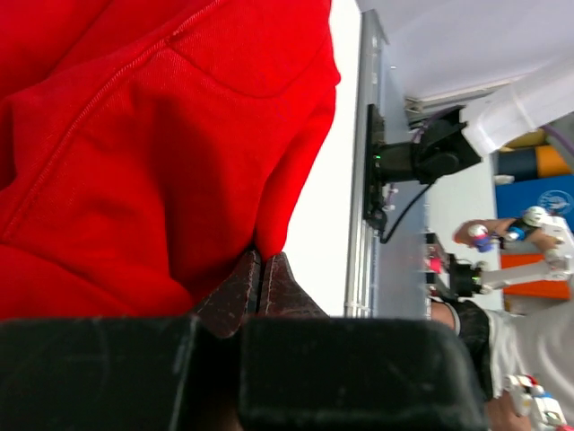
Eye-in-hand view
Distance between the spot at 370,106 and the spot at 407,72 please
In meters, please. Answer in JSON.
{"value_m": 0.280}
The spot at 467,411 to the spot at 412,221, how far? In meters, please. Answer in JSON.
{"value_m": 0.830}
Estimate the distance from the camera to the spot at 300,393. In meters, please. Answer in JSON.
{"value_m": 0.032}
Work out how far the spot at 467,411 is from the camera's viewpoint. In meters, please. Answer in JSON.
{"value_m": 0.032}
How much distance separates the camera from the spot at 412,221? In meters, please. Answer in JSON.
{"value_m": 0.816}
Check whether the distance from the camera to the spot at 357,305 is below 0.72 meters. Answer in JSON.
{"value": true}
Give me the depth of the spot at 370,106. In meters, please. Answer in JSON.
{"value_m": 0.574}
